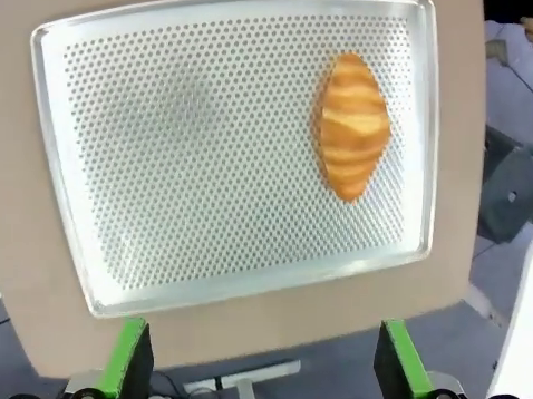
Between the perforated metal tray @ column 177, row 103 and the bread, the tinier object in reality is the bread.
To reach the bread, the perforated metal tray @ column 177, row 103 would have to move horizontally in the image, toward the right.
